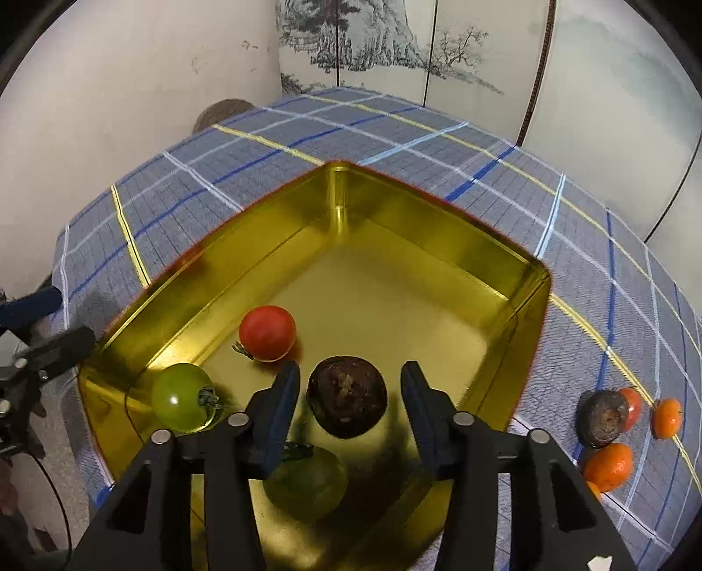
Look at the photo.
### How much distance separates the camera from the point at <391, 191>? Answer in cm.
Estimated at 17.8cm.

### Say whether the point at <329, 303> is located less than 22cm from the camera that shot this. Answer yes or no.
Yes

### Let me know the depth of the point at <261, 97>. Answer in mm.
The camera is 1290mm from the point at <261, 97>.

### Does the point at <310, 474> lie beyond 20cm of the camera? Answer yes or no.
No

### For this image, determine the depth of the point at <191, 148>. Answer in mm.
That's 333mm.

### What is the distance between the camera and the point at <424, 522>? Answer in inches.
Depth: 3.2in.

